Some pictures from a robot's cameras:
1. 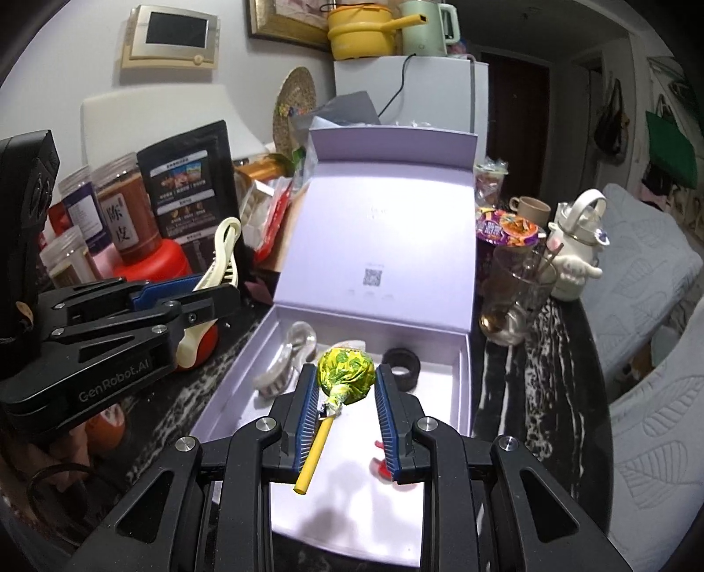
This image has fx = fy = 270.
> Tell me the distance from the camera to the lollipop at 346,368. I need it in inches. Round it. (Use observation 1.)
4 inches
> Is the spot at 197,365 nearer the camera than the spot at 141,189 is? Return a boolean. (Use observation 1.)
false
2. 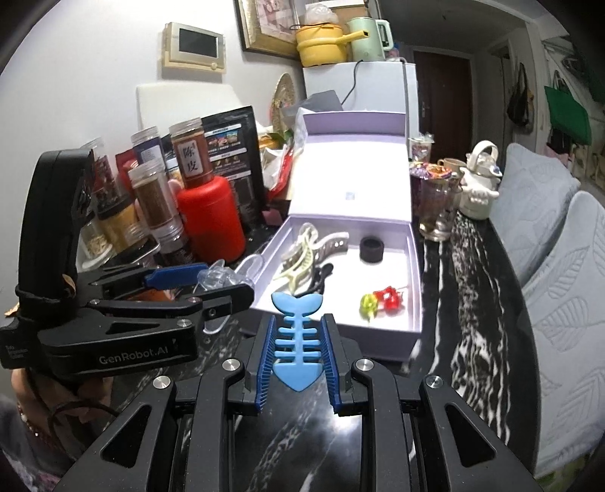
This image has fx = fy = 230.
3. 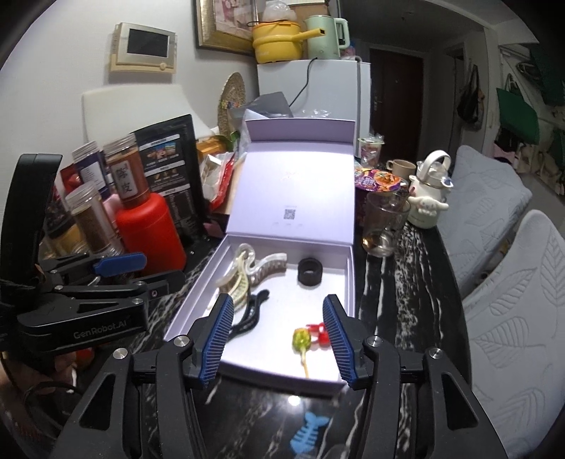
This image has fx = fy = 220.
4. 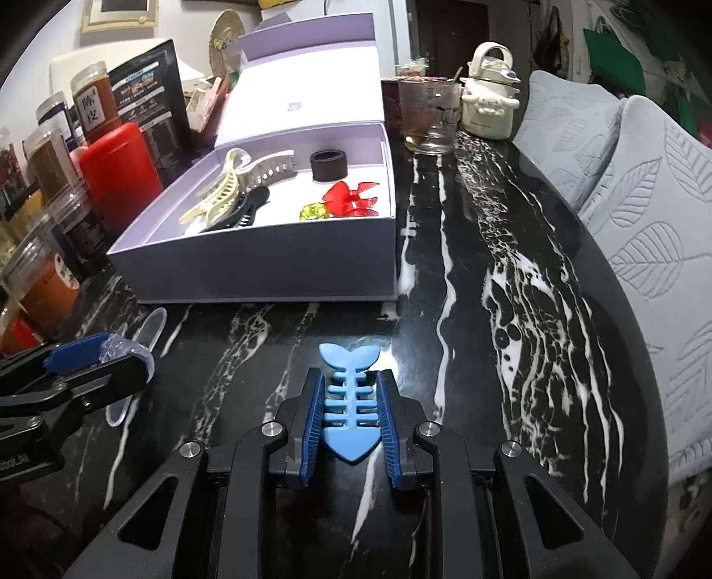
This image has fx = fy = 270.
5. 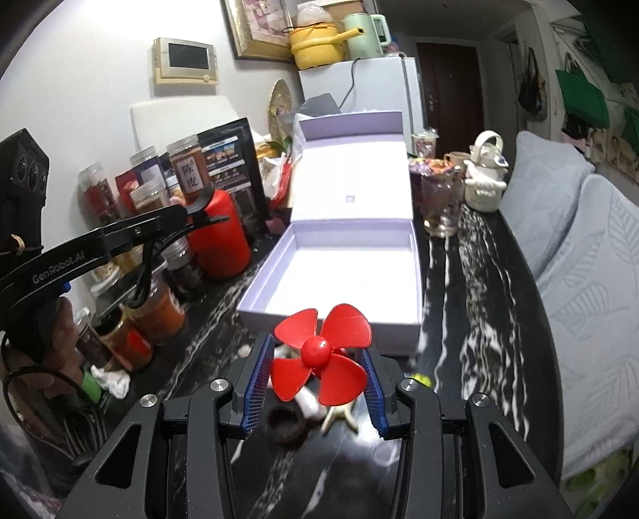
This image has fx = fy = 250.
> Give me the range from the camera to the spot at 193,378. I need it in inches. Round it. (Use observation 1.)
12 inches
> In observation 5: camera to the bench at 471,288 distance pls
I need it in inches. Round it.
13 inches
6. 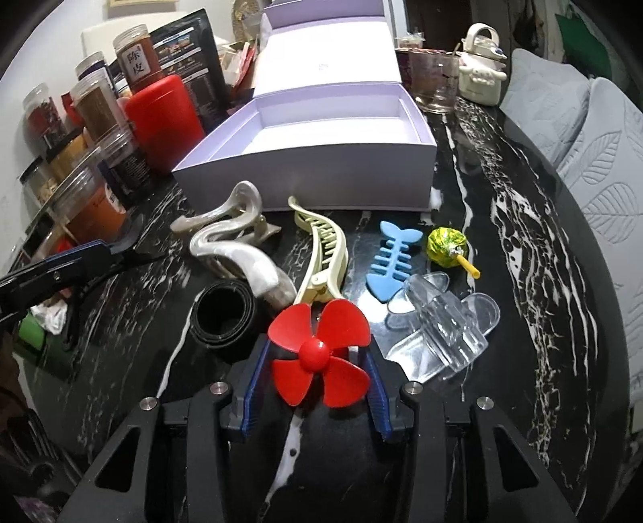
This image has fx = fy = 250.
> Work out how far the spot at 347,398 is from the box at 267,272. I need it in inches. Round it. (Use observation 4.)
3 inches
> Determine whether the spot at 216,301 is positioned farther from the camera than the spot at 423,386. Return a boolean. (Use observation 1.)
false
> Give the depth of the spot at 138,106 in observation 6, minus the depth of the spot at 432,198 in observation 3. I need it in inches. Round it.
-7 inches
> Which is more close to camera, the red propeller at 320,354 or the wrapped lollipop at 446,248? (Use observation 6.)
the red propeller
